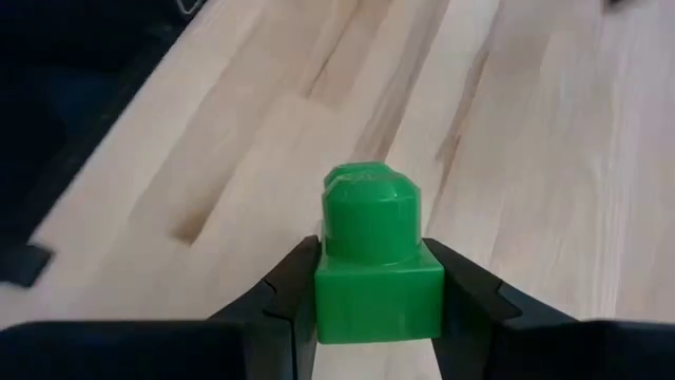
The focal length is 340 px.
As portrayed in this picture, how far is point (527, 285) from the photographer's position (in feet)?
0.781

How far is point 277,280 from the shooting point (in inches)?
2.96

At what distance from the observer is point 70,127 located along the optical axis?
243 mm

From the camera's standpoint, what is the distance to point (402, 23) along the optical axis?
0.296 metres

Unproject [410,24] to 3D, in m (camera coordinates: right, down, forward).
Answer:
(0.061, -0.145, 0.297)

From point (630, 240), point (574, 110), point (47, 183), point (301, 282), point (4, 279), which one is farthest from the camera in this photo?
point (574, 110)

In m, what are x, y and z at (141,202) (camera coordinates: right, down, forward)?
(-0.135, 0.007, 0.231)

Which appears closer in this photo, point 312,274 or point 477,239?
point 312,274

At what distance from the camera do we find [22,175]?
0.228 metres

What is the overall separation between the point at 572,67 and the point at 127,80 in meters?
0.369

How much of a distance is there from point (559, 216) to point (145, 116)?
1.039 feet

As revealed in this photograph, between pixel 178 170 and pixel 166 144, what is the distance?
0.076 ft

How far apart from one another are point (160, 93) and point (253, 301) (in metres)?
0.245

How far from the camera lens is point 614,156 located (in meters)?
0.276

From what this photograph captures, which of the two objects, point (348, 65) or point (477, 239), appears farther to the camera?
point (348, 65)

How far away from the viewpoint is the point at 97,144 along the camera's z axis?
0.789 ft

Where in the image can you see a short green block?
[371, 263]

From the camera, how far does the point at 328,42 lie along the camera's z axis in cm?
28.3
